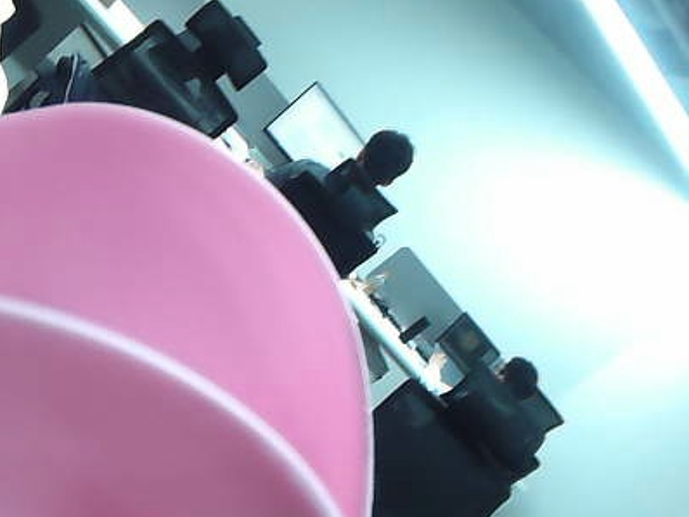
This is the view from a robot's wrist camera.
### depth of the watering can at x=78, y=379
About 7.8 cm from the camera.

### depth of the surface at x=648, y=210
About 403.3 cm from the camera.

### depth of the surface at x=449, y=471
About 210.2 cm from the camera.

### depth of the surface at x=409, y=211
About 391.2 cm from the camera.

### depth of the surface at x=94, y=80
About 256.7 cm from the camera.

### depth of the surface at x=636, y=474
About 353.5 cm from the camera.

